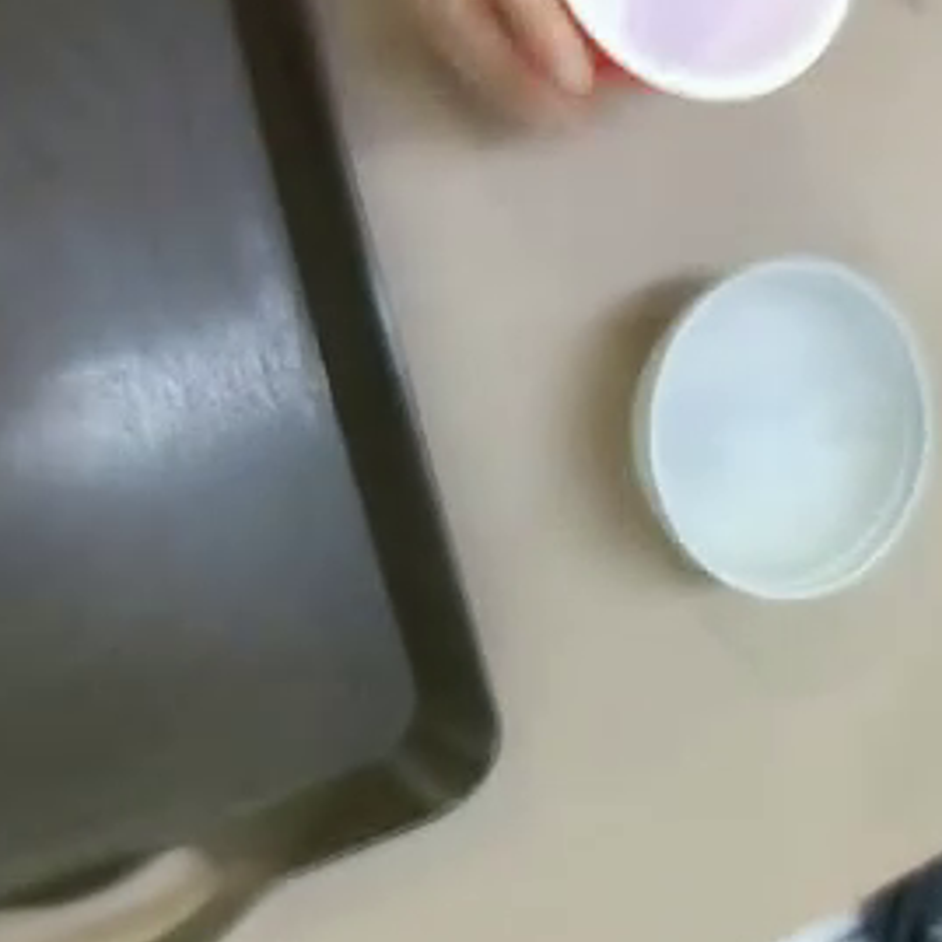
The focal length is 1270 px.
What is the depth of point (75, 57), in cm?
35.2
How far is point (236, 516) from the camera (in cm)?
39.2
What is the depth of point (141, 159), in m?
0.365
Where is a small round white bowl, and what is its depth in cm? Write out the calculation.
Location: (782, 397)
Opposite edges: (782, 260), (782, 600)
Apparent span = 600 - 260 = 340 px
Actual span ~ 11.9 cm
Distance = focal length * actual span / apparent span = 1270 * 11.9 / 340 = 44.5 cm
